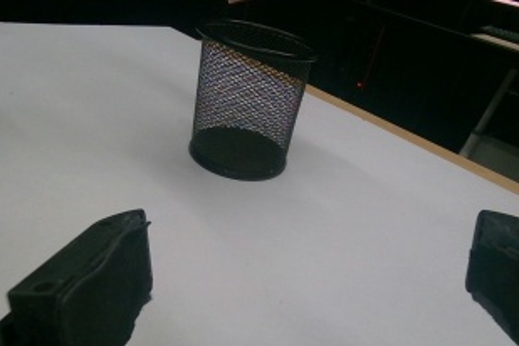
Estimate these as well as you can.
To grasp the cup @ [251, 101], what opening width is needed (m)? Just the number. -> 0.075
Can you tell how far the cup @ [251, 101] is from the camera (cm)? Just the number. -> 25.3
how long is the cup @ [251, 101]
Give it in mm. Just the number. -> 127
